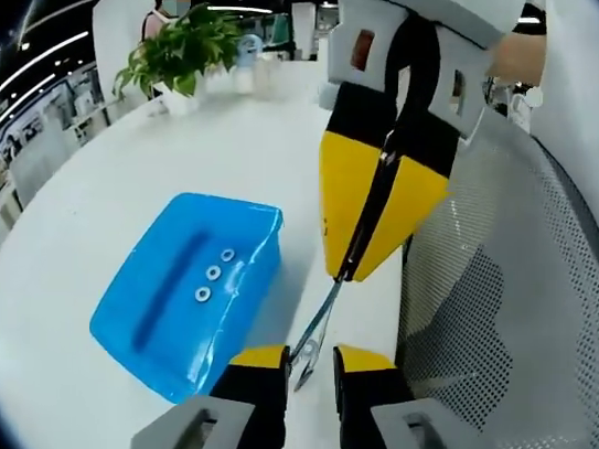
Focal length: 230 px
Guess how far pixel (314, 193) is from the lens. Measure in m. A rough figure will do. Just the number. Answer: 0.30
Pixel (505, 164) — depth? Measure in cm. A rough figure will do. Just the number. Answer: 16
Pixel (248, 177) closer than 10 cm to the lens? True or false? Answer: False
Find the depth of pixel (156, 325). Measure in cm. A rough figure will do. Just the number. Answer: 17
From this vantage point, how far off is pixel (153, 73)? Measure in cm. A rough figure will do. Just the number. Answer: 43
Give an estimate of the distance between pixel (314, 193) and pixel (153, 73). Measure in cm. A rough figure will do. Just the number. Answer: 56
